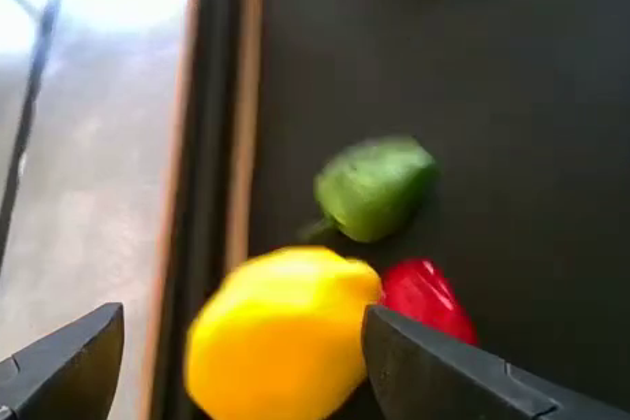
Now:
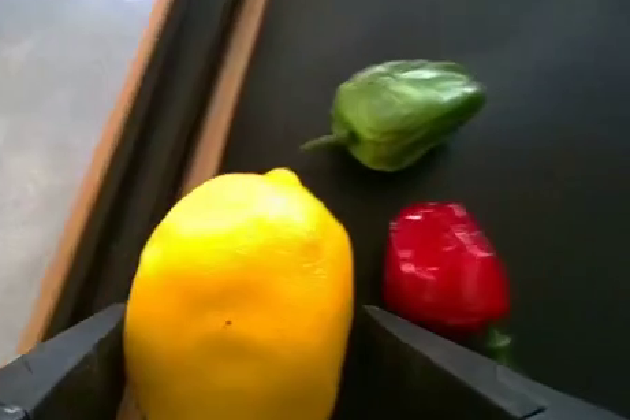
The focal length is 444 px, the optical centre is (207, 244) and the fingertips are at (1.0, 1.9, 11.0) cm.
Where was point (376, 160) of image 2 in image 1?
[358, 235]
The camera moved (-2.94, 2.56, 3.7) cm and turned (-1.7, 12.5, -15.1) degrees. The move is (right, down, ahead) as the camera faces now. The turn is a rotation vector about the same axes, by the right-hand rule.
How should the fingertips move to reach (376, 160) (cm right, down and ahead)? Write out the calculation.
In image 1: (358, 235)
Lens distortion: small
Without the rotation = (358, 235) rotated by (1.7, -12.5, 15.1) degrees = (256, 248)
Shift in x = 256 − 376 = -120 px
Pixels from centre = 256 − 207 = 49 px
Depth = (focal length × move right − pixels from centre × move ahead) / shift = (444 × (-2.94) − 49 × 3.7) / (-120) = (-1305.36 − 181.3) / (-120) = -1486.66 / (-120) = 12.4 cm
Right of the camera = (x − centre x) × depth / focal length = (376 − 207) × 12.4 / 444 = 4.7 cm
Down from the camera = (y − centre y) × depth / focal length = (160 − 244) × 12.4 / 444 = -2.3 cm
Offset = (right, down, depth) − fingertips = (4.7, -2.3, 12.4) − (1.0, 1.9, 11.0) = (3.7, -4.2, 1.4) cm
If I closed now, would that point be between the fingertips? no
